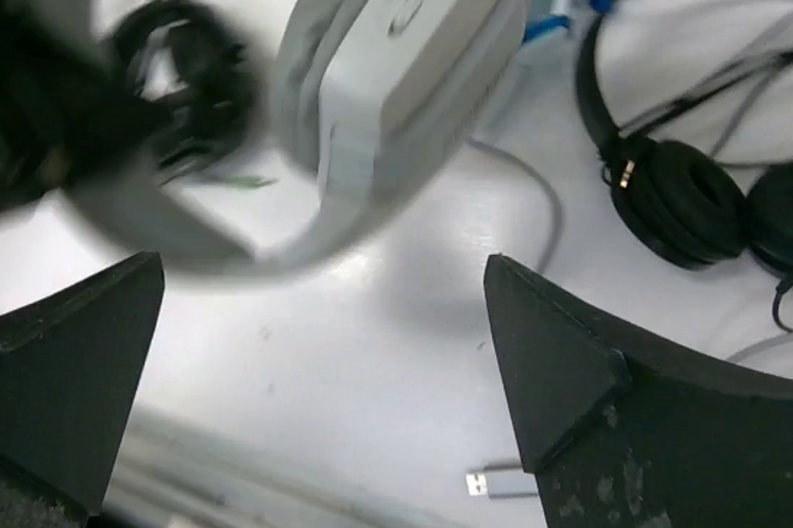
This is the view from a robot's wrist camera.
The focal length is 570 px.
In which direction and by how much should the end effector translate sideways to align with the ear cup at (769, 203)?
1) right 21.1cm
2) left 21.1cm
1) right 21.1cm
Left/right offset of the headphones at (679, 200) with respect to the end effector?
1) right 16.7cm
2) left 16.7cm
1) right 16.7cm
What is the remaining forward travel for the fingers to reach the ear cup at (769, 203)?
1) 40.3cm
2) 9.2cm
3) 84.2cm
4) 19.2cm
2) 9.2cm
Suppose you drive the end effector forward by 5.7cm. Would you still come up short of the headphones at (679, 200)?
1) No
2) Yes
2) Yes
